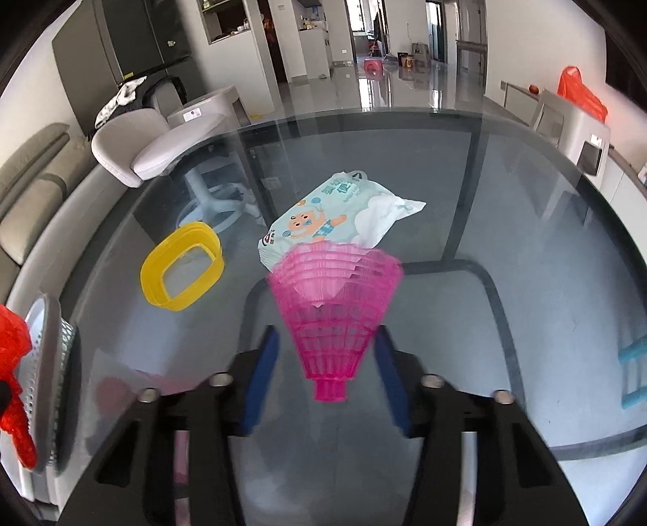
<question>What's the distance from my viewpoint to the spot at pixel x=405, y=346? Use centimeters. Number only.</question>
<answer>13</answer>
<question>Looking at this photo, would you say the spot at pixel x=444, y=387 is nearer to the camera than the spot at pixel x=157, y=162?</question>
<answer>Yes.</answer>
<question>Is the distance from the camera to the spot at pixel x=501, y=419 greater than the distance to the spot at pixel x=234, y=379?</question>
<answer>No.</answer>
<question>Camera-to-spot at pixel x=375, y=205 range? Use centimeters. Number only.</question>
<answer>14</answer>
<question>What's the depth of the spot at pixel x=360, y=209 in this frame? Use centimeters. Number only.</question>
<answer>14</answer>
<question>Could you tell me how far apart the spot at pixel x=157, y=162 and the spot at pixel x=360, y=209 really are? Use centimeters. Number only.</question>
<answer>62</answer>
